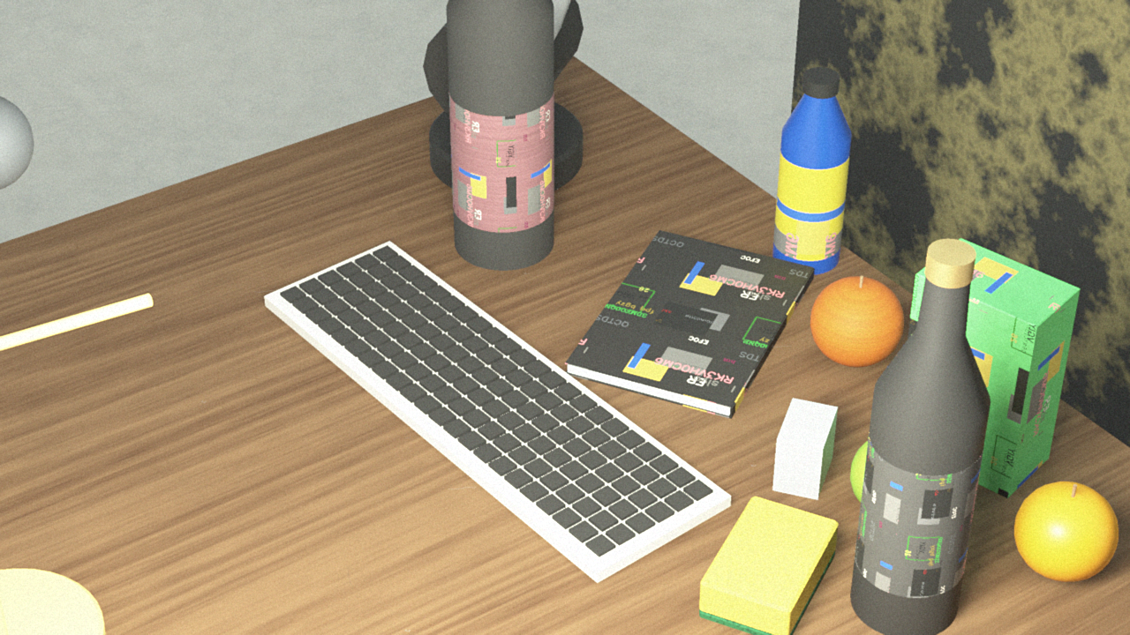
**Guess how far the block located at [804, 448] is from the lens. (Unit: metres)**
1.54 m from the camera.

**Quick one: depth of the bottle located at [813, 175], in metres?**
Roughly 1.74 m from the viewpoint.

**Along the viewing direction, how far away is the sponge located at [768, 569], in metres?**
Its depth is about 1.46 m.

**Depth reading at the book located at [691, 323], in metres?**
1.72 m from the camera.

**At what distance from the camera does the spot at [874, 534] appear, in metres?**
Depth: 1.41 m.

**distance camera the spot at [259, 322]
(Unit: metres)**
Close to 1.74 m.

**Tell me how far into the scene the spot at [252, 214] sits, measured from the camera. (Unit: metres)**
Roughly 1.87 m.

